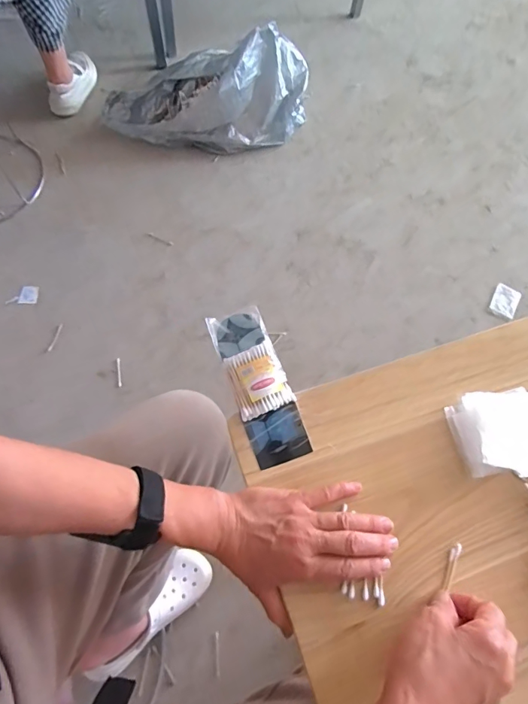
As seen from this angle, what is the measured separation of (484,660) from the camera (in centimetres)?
31.3

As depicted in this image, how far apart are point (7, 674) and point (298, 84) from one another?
1.433 meters

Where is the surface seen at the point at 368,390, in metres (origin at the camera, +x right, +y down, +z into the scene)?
(0.119, 0.044, 0.483)

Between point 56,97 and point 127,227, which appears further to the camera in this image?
point 56,97

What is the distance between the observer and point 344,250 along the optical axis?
117.6 centimetres

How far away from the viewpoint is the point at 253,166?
4.179 ft

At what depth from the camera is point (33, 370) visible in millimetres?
1017

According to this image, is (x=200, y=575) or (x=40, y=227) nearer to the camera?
(x=200, y=575)

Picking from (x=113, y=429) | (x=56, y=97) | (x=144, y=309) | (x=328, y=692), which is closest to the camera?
(x=328, y=692)

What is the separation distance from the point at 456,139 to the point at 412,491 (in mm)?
1332

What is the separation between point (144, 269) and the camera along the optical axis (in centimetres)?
111.5

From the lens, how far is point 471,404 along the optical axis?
0.469m

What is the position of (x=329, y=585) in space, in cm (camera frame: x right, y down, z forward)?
(6.2, 22.1, 40.3)

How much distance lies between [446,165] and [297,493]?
1.288 m

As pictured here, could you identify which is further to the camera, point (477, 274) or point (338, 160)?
point (338, 160)

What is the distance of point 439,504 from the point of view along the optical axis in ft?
1.439

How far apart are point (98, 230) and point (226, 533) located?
98.8cm

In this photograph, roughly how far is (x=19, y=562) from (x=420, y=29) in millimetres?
1962

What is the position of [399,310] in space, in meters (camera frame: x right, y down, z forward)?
(0.352, -0.108, 1.100)

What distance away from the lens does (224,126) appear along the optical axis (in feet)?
4.065

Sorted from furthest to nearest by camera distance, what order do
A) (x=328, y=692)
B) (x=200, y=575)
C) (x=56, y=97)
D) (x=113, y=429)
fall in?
(x=56, y=97) → (x=200, y=575) → (x=113, y=429) → (x=328, y=692)

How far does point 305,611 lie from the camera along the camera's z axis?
39.4 cm

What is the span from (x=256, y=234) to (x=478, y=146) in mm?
803
